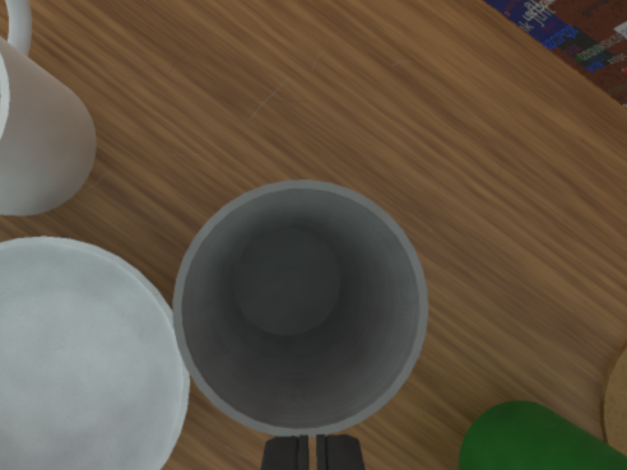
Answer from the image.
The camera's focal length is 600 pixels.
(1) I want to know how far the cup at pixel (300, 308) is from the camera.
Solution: 31.3 centimeters
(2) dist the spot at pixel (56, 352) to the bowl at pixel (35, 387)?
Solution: 2.0 centimeters
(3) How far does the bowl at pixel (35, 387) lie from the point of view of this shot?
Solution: 30.1 centimeters
